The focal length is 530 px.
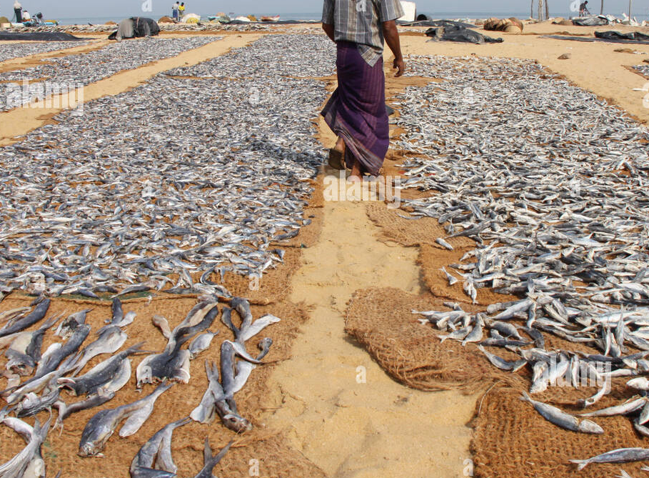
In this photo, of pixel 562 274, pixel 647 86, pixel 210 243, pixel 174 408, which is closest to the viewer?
pixel 174 408

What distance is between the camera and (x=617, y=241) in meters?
4.24

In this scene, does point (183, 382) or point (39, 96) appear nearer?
point (183, 382)

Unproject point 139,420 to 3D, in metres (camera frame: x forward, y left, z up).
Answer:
(2.73, 0.91, -0.89)

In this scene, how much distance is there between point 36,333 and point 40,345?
0.39ft

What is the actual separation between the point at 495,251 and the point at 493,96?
27.5 feet

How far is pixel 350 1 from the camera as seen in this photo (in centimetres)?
563

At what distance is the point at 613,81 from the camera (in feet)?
44.6

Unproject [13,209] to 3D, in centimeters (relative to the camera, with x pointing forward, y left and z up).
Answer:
(556, 309, 30)

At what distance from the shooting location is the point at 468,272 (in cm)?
401

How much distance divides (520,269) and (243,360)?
2.10m

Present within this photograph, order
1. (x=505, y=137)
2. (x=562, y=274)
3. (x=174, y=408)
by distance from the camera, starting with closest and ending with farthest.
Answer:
(x=174, y=408)
(x=562, y=274)
(x=505, y=137)

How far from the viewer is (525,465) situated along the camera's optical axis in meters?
2.35

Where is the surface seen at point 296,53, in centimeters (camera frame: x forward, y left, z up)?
(2132, 110, 746)

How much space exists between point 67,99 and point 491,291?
12.0m

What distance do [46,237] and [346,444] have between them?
355 centimetres

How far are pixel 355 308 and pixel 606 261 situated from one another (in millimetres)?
1944

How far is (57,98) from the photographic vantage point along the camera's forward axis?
12851 millimetres

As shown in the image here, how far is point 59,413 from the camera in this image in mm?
2791

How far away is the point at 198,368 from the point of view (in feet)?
10.3

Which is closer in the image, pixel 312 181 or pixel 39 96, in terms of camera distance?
pixel 312 181

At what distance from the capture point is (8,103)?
12174 mm

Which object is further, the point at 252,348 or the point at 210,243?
the point at 210,243
